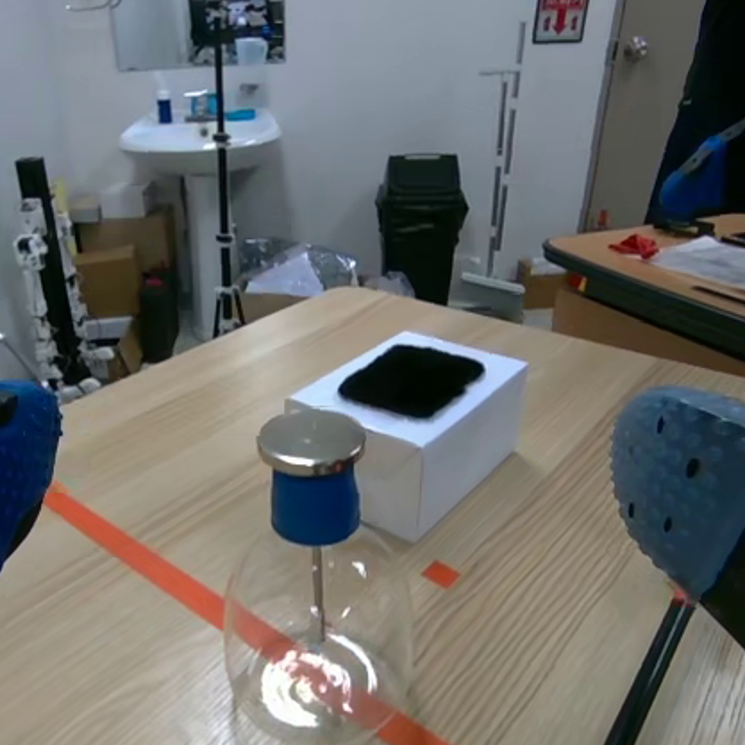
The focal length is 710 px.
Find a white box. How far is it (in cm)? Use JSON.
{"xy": [424, 465], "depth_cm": 44.6}
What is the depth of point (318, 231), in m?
2.795
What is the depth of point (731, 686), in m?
0.367
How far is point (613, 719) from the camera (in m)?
0.353
